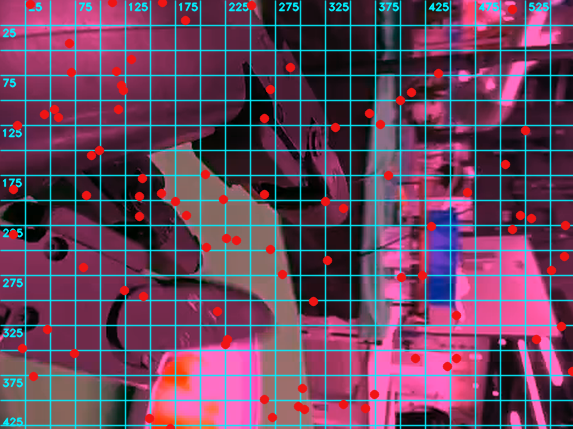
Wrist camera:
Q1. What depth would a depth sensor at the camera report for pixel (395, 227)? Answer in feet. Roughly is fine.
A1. 4 ft

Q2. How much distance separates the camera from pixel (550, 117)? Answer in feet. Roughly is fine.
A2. 8 ft

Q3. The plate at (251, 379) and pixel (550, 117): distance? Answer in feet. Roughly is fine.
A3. 8 ft

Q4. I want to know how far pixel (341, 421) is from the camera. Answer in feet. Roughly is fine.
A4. 5 ft

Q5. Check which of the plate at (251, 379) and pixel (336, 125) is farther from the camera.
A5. Pixel (336, 125)

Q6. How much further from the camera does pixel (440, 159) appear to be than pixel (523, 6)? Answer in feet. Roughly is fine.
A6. 19 ft

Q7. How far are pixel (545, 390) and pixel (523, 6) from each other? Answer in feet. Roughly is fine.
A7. 16 ft

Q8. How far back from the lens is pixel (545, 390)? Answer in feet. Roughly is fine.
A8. 17 ft

